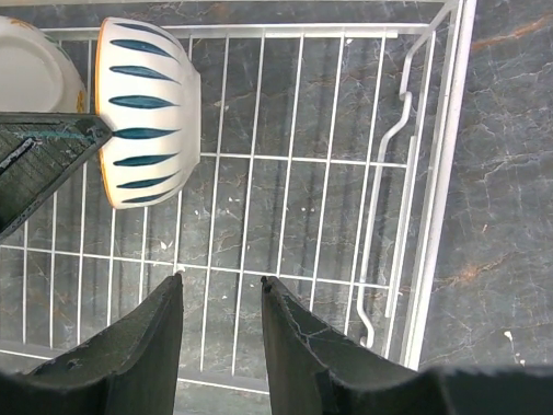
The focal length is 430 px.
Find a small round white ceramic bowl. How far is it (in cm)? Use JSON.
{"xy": [147, 81], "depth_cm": 21.5}
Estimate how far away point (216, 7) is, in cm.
34.2
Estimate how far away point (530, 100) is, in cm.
30.4
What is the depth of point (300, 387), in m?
0.073
